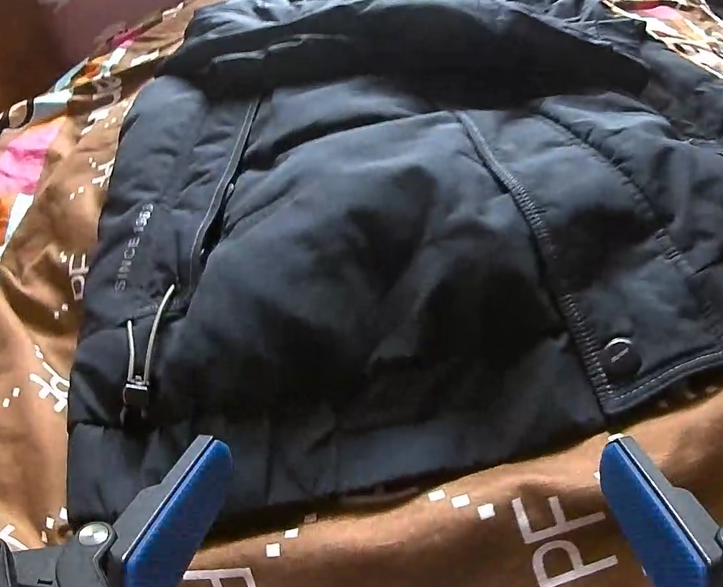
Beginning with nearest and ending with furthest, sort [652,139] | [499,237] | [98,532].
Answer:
[98,532] < [499,237] < [652,139]

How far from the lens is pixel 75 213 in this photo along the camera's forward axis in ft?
0.895

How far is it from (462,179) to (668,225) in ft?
0.294

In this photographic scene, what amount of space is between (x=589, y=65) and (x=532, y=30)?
49 millimetres

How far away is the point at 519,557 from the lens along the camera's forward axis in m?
0.106

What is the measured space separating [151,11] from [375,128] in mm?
1401

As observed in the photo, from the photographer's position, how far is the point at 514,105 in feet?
0.828

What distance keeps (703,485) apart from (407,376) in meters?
0.108

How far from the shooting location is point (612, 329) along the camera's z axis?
0.136 meters

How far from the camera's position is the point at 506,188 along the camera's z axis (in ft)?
0.562

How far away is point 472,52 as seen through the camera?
261mm

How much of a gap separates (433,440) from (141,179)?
0.212m

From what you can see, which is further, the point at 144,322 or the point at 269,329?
the point at 144,322

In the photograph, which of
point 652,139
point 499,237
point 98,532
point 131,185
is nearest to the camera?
point 98,532

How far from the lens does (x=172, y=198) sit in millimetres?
216

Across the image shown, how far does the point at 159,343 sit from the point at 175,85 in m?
0.230

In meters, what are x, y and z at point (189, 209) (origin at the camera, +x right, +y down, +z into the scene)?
(-0.087, -0.042, 0.209)

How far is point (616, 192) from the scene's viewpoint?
161 millimetres

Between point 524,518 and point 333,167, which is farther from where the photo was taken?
point 333,167

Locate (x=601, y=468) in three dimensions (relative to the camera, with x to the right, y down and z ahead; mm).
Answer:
(62, 46, 97)

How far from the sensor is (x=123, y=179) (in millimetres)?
234

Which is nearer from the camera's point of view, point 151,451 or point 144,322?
point 151,451

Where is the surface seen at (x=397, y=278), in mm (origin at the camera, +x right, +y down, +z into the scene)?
(13, -5, 156)
